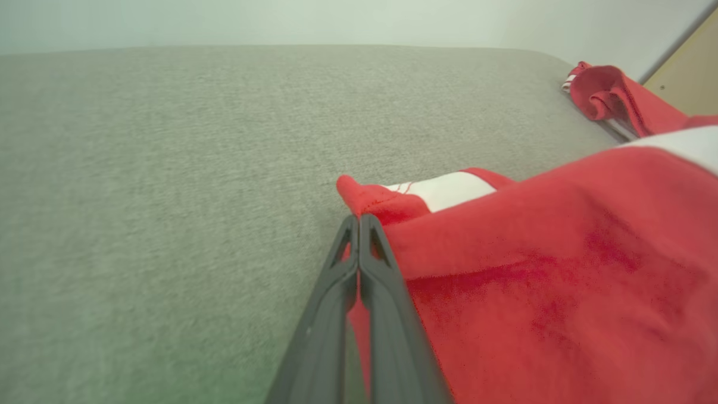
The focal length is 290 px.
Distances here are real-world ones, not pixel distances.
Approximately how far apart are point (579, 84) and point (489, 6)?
1.000ft

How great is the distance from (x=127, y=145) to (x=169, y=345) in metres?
0.107

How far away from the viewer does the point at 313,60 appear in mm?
252

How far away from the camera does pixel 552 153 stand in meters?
0.232

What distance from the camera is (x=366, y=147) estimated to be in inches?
7.19

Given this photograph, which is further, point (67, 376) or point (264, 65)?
point (264, 65)

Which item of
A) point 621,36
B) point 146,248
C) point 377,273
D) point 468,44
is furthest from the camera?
point 621,36

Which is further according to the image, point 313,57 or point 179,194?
point 313,57

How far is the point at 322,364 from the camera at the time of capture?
5.8 centimetres

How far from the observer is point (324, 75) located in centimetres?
23.7

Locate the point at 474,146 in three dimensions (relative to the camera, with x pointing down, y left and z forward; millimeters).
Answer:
(-40, -83, 211)

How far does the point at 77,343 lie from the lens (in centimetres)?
8.8

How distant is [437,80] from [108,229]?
0.269 m

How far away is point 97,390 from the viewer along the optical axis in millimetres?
82

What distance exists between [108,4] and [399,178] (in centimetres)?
39.3

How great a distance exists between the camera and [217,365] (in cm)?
9.5

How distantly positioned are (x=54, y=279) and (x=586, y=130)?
38.7cm

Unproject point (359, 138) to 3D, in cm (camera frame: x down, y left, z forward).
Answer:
(-4.1, 0.0, 18.7)

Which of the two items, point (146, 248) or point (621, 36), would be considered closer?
point (146, 248)

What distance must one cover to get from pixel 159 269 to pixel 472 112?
240mm

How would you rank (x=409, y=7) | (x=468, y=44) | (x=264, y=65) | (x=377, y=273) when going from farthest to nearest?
1. (x=468, y=44)
2. (x=409, y=7)
3. (x=264, y=65)
4. (x=377, y=273)

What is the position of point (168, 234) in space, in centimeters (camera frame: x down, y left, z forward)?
(1.4, 8.0, 11.8)

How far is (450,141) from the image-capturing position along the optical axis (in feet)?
0.678
